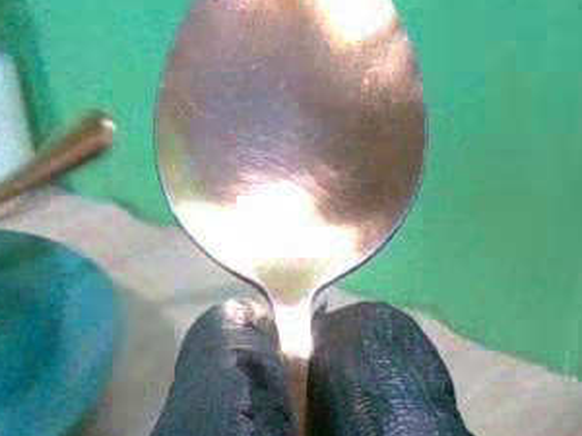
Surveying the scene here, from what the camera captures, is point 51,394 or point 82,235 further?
point 82,235

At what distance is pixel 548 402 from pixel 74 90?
293mm

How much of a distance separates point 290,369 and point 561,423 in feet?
0.699

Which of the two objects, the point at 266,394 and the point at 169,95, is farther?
the point at 169,95

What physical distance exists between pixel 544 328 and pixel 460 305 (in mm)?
33

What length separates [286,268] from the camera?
11.2cm

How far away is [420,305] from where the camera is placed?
1.068 feet

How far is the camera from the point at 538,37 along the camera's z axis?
0.260 metres

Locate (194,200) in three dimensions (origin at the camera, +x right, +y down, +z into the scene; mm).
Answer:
(-14, -2, 115)

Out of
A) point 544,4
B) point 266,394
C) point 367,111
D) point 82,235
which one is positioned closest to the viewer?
point 266,394

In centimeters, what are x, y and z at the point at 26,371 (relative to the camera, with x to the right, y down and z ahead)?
(-10.1, 5.8, 28.9)

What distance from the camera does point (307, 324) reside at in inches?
4.07

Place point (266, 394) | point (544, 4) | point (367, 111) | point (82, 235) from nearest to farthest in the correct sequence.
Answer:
point (266, 394) < point (367, 111) < point (544, 4) < point (82, 235)

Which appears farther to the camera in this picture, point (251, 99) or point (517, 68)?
point (517, 68)

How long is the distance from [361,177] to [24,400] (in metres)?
0.203

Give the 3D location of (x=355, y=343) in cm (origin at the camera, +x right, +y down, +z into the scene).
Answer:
(0.7, 1.4, 8.7)

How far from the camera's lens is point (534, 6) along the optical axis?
259mm

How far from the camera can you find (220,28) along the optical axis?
0.390 feet

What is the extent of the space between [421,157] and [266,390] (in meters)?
0.055

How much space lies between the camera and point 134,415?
0.918ft

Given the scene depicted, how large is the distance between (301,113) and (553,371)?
0.220 meters

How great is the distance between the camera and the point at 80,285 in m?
0.331

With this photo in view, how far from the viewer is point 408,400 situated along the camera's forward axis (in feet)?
0.237
